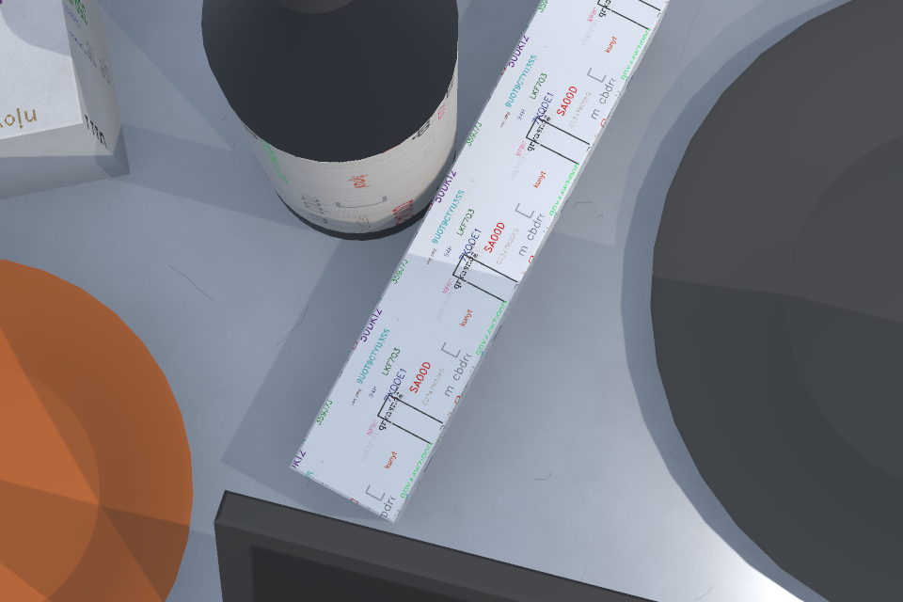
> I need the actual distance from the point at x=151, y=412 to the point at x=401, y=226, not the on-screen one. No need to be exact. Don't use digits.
eleven centimetres
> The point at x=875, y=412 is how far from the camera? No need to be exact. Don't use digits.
fifty-three centimetres
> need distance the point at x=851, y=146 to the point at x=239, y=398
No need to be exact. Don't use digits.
twenty-four centimetres
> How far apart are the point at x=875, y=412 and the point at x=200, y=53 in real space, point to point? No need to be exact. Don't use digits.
twenty-seven centimetres
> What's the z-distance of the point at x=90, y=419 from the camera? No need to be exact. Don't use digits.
fifty-three centimetres
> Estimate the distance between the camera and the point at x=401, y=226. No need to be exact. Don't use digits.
fifty-four centimetres
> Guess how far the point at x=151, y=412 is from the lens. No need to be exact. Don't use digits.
fifty-two centimetres
